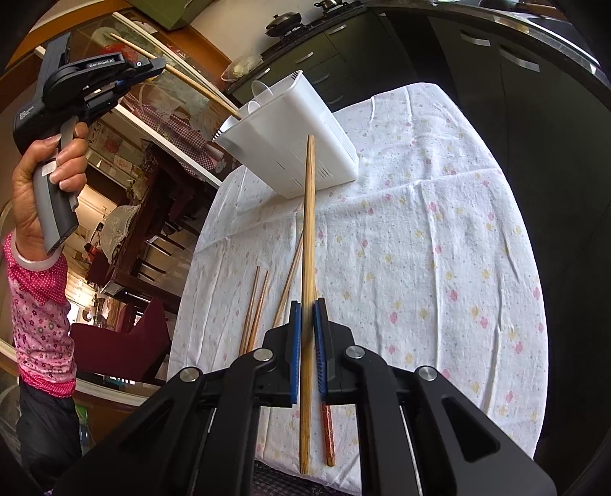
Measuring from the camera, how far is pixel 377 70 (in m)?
1.33

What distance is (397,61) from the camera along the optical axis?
1.22 meters

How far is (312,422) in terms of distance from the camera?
19.6cm

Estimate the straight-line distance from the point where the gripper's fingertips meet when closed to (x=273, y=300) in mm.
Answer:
182

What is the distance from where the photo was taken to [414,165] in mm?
259

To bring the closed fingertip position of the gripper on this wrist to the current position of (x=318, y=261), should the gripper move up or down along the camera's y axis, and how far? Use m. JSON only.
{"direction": "up", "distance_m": 0.026}

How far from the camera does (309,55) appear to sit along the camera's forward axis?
49.34 inches

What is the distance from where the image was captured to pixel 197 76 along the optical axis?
4.161ft

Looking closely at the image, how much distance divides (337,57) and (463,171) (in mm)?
1687

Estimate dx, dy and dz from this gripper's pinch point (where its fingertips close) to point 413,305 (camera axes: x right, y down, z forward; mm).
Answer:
(100, 13, 67)

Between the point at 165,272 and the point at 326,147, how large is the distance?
3075 mm

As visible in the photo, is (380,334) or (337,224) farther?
(337,224)

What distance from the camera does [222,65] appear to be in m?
1.56

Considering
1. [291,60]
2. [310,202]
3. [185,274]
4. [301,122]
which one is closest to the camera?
[310,202]

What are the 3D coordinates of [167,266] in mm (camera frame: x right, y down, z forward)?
(-1811, 184, 2753)

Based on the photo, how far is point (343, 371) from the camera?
0.07 metres

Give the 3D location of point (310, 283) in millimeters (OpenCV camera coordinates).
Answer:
(4, 16, 123)

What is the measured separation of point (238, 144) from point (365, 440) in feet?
1.04

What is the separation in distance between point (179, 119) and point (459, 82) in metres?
1.46

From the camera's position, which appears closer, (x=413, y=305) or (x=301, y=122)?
(x=413, y=305)

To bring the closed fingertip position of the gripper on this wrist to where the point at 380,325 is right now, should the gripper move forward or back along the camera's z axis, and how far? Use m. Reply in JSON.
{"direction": "forward", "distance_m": 0.078}

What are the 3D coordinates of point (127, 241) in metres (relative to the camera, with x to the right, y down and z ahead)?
(-1.421, -0.085, 1.511)

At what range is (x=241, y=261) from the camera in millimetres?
390

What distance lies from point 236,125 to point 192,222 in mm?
2763

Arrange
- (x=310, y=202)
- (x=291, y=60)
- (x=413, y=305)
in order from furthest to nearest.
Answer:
(x=291, y=60), (x=413, y=305), (x=310, y=202)

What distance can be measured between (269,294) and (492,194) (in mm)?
301

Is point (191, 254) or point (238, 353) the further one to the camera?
point (191, 254)
